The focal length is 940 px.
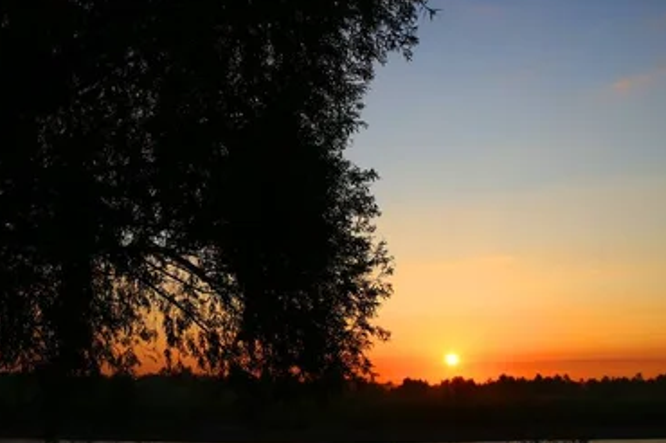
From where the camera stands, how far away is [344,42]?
54.5ft

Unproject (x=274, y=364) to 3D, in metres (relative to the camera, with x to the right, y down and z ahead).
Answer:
(-1.10, 2.71, 17.61)

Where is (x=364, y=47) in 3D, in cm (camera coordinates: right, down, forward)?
(55, -307, 1680)

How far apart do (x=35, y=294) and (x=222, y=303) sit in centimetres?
358

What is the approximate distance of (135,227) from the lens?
15.0 meters

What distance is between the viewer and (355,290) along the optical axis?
1800 centimetres

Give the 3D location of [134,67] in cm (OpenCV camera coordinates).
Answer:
(-308, -239, 1439)

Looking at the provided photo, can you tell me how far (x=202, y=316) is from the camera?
17769 mm

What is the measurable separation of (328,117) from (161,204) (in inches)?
173

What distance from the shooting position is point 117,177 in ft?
46.2

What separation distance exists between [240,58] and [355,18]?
7.35ft

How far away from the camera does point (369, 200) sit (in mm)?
18433

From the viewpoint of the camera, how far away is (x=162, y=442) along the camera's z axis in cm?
7122

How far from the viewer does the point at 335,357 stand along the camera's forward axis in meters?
17.7

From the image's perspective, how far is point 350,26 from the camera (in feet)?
54.0

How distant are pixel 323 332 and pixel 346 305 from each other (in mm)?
911
